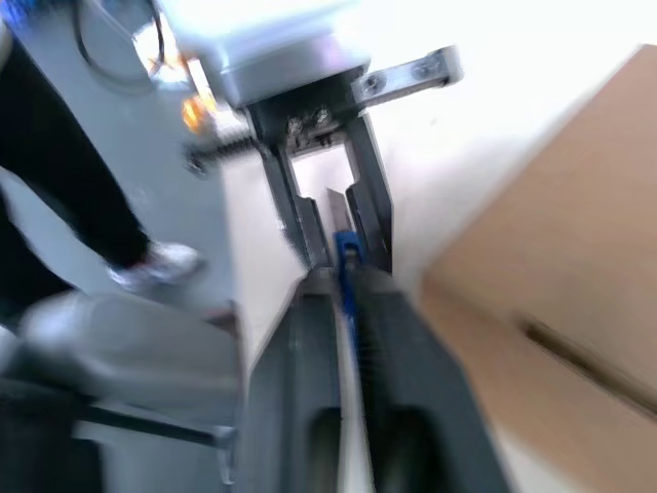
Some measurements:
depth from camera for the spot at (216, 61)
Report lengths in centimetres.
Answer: ~8.5 cm
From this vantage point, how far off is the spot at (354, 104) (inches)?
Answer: ~4.7 in
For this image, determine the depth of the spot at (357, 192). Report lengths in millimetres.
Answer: ~140 mm
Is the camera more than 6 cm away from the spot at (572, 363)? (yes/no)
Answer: yes
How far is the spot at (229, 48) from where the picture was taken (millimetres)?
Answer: ~79 mm
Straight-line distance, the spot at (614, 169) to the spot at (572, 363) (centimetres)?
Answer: ~6.4 cm
